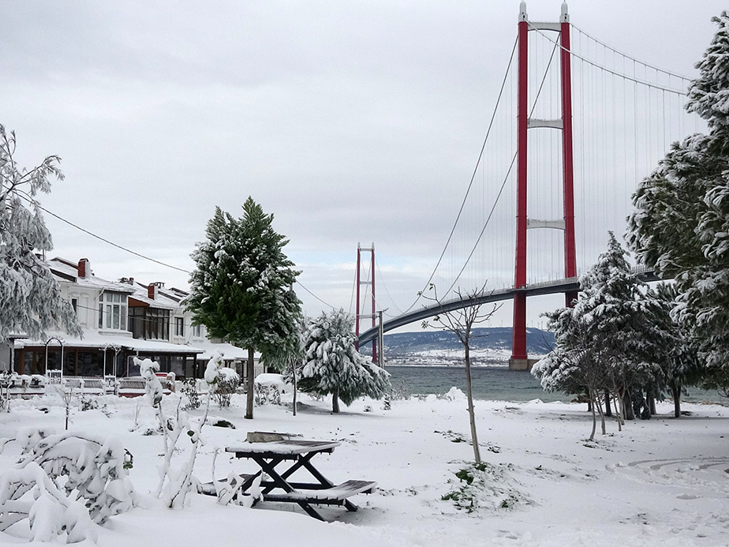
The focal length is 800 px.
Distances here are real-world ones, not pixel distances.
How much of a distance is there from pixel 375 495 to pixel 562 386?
21198 mm

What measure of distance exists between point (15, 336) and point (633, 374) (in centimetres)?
2423

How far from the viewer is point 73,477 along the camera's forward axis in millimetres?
4795

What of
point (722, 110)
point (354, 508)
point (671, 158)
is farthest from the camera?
point (671, 158)

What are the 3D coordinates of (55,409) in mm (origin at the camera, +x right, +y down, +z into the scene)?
(-7806, 3429, 20048)

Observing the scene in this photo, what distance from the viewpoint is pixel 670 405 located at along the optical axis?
141 ft

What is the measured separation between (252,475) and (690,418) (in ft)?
85.3

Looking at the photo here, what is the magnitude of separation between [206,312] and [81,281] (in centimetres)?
1809

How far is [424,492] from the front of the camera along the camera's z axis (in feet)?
32.2

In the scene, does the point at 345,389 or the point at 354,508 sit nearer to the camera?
the point at 354,508

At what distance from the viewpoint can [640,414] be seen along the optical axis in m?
31.0

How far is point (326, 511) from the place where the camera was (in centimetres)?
870

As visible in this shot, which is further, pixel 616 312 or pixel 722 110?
pixel 616 312

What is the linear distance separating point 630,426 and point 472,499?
18.2 m

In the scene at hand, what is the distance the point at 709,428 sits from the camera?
24670 mm

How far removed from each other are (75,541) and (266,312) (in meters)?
16.8

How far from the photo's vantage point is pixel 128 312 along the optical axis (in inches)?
1613

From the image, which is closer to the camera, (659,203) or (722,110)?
(722,110)

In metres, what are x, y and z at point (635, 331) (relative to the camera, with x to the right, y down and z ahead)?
(9.55, 2.06, 28.16)

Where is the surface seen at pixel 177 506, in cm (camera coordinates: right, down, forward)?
(-138, 172, 588)

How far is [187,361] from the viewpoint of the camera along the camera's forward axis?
47.0 m

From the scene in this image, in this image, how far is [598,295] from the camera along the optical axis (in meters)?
28.9

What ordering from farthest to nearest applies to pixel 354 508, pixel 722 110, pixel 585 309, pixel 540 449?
pixel 585 309
pixel 540 449
pixel 722 110
pixel 354 508
